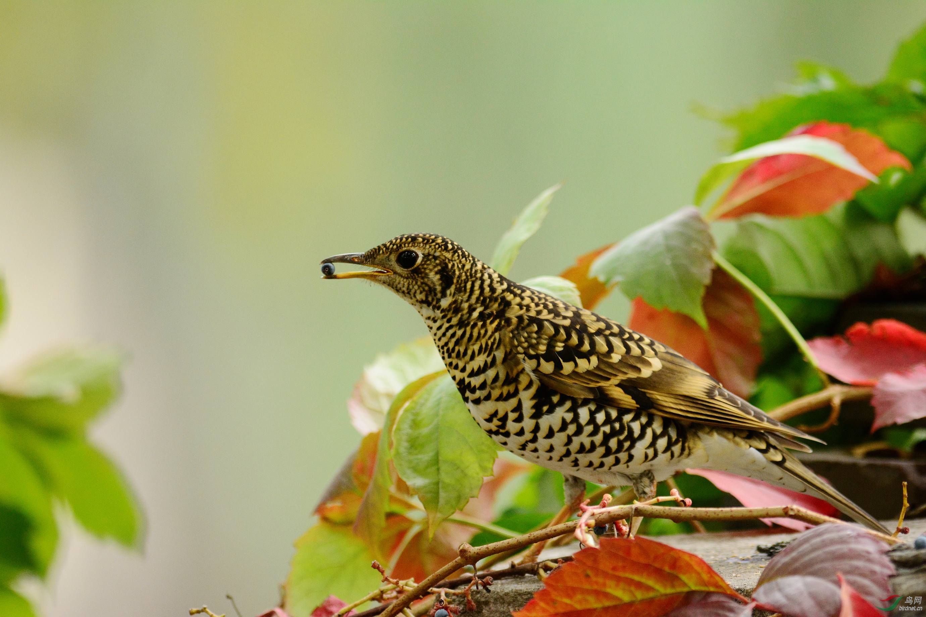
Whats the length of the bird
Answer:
About 22.9 cm, I think.
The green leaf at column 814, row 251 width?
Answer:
4.1 cm or so.
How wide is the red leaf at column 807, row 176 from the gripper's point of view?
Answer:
4.1 cm
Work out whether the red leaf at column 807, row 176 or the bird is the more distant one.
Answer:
The red leaf is the more distant one.
